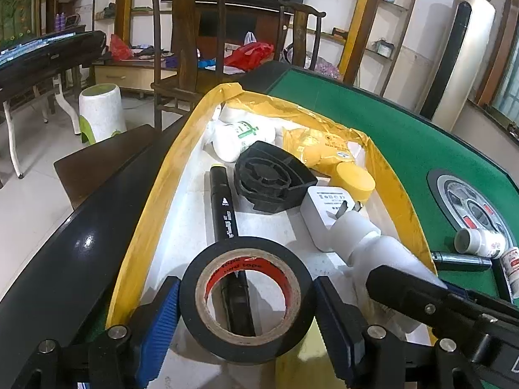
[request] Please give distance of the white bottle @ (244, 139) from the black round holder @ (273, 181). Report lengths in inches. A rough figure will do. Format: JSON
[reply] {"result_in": 2}
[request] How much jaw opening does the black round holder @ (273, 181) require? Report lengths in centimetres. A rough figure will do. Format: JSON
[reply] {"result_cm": 6}
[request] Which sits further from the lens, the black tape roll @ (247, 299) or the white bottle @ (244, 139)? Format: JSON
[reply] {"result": "white bottle"}
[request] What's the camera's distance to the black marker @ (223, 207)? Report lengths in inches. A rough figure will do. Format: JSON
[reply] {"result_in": 7}
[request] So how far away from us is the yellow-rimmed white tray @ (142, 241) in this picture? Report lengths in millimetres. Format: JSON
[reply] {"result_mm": 118}
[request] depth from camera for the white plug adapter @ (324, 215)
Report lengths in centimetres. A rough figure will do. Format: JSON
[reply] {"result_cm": 17}
